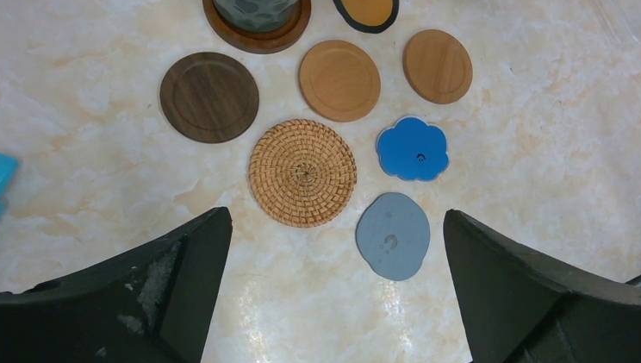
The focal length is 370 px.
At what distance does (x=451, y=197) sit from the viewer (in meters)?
0.41

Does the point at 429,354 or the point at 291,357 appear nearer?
the point at 291,357

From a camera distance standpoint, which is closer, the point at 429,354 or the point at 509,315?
the point at 509,315

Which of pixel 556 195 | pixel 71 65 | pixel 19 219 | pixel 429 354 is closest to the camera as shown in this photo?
pixel 19 219

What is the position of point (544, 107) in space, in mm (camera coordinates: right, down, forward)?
(290, -96, 465)

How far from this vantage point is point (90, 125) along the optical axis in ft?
1.09

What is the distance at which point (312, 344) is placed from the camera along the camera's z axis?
0.36m

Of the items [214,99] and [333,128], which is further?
[333,128]

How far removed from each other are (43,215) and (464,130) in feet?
1.39

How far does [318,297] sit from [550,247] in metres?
0.29

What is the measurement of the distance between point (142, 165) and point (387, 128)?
24.5 centimetres

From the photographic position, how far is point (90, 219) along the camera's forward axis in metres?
0.32

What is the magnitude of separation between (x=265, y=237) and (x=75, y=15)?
26.7cm

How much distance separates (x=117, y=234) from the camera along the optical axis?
1.069 ft

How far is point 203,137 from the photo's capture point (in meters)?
0.35

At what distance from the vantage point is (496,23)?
0.46 m

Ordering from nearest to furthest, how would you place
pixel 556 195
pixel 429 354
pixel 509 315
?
1. pixel 509 315
2. pixel 429 354
3. pixel 556 195

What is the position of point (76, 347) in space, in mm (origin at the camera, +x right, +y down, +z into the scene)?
(-42, 28, 65)

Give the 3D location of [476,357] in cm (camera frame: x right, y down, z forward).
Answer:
(4.8, 5.4, 11.4)

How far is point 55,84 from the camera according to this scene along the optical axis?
0.33m

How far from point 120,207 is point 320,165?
0.18 meters

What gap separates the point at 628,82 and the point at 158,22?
61.9cm

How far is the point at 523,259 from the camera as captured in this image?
9.1 centimetres
